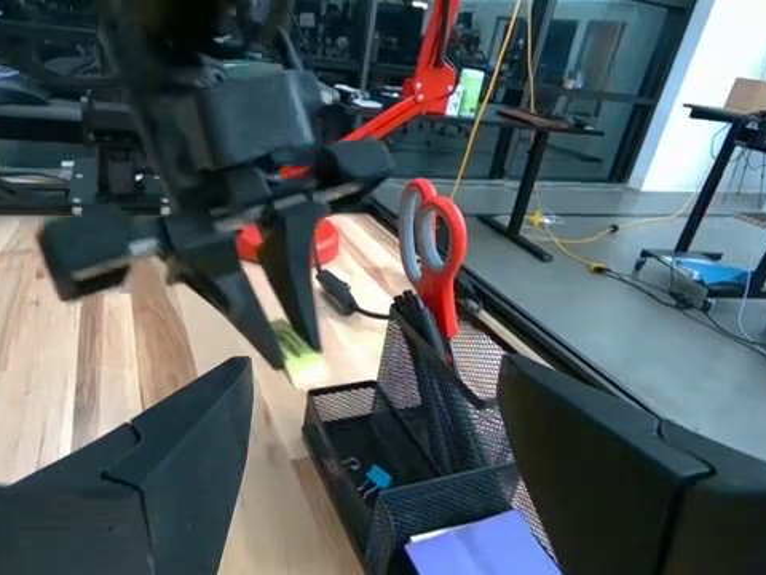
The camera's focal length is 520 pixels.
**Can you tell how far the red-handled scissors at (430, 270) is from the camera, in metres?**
Estimated at 0.347 m.

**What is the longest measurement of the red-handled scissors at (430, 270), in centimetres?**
My estimate is 8.5 cm.

